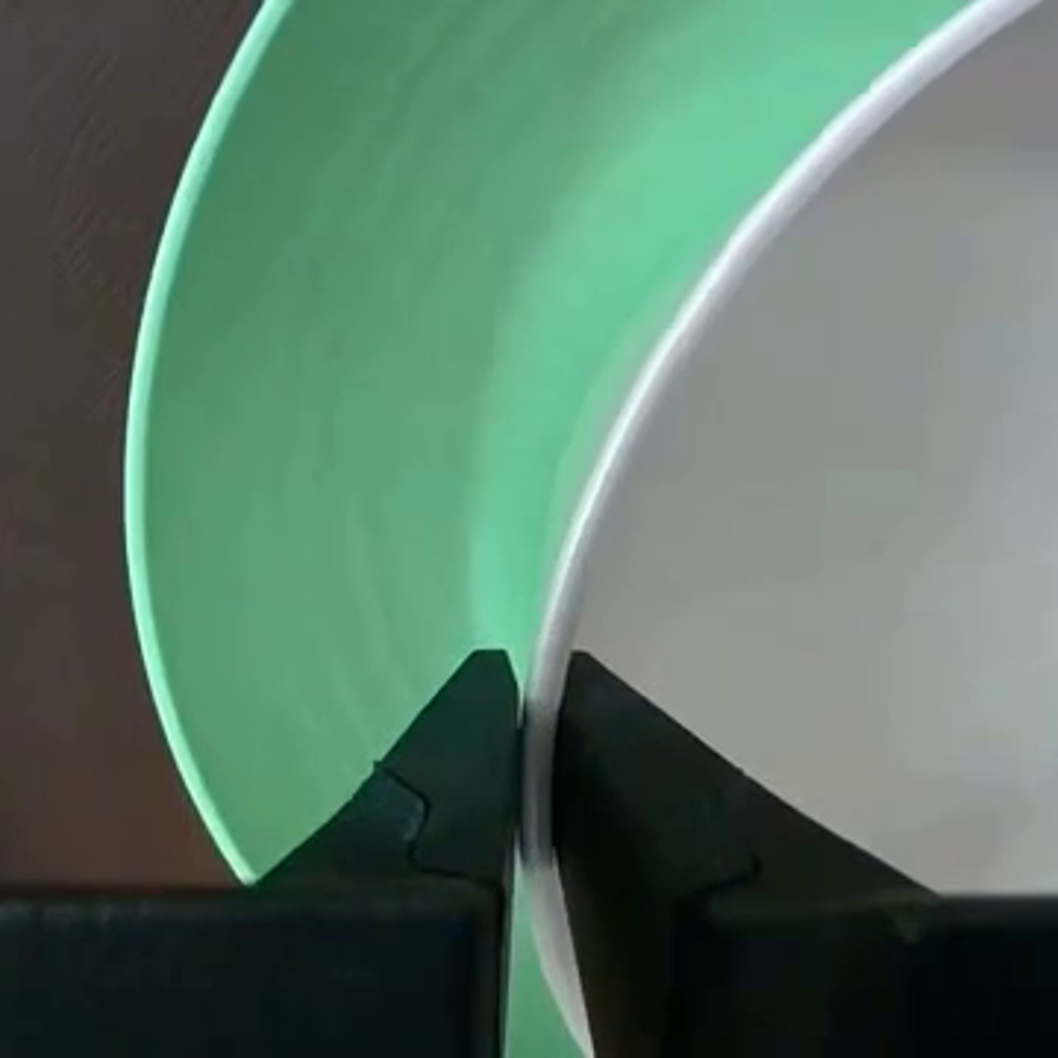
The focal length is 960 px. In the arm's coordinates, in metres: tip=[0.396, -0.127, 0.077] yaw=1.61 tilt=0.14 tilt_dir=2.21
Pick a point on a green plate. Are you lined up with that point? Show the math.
Green plate: at (330, 442)
Where the gripper would land: (467, 542)
Gap right in the picture: about -0.023 m
Gap up in the picture: about 0.021 m
Picture right, in the arm's axes = (cos(yaw), sin(yaw)) = (cos(1.61), sin(1.61)) = (-0.039, 0.999)
Picture up, in the arm's axes = (-sin(yaw), cos(yaw)) = (-0.999, -0.039)
Move = gap right * picture right + gap up * picture up = -0.023 * (-0.039, 0.999) + 0.021 * (-0.999, -0.039) = (-0.020, -0.024) m
Goal = tip + move = (0.396, -0.127) + (-0.020, -0.024) = (0.376, -0.151) m
Length of the move = sqrt((-0.020)^2 + (-0.024)^2) = 0.031 m
Lined up (within 0.02 m)? 0.031 >= 0.02, so no
